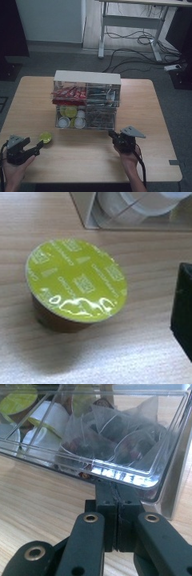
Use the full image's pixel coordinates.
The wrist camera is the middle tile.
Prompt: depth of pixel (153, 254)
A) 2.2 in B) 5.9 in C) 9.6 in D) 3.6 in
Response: C

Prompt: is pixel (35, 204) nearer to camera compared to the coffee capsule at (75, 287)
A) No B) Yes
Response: A

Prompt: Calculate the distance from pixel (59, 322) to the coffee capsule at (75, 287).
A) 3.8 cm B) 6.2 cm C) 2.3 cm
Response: C

